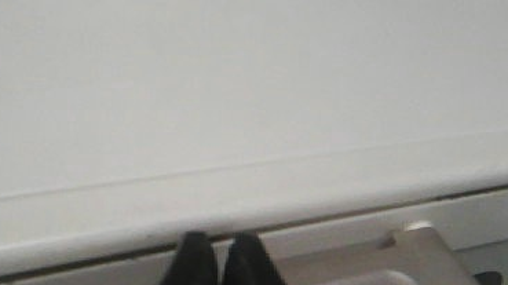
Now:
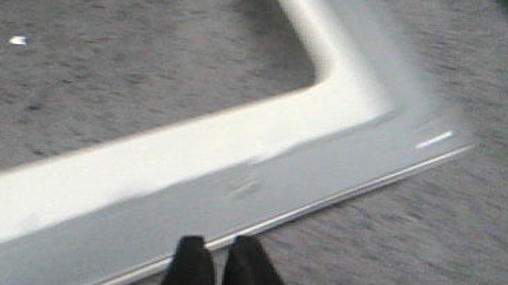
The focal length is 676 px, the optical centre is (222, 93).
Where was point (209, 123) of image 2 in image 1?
out of view
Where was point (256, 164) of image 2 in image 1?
out of view
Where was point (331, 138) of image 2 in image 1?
out of view
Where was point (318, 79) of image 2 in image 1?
out of view
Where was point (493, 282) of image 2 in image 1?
out of view
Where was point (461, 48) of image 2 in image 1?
out of view
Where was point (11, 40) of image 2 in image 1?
out of view
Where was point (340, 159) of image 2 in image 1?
out of view
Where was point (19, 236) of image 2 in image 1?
out of view
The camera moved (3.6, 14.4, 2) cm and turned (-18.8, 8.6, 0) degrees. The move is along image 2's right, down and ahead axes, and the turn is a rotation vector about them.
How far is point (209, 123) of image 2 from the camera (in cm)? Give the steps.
Match in image 1: out of view, so can't triangulate
Depth ≈ 22.6 cm
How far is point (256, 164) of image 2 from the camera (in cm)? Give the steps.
Match in image 1: out of view, so can't triangulate
Depth ≈ 22.0 cm
